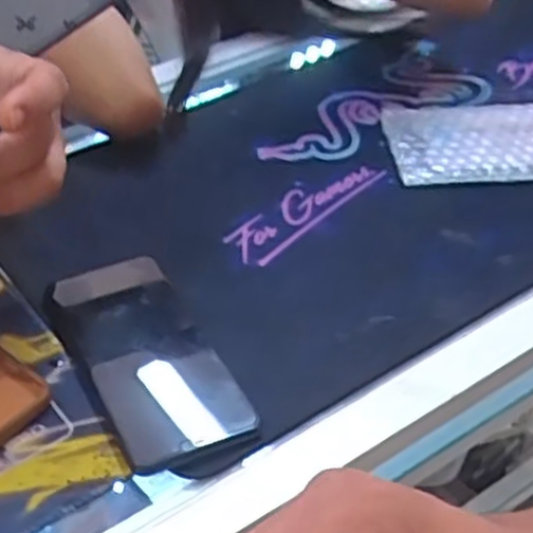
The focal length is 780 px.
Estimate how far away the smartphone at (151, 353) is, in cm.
43.8
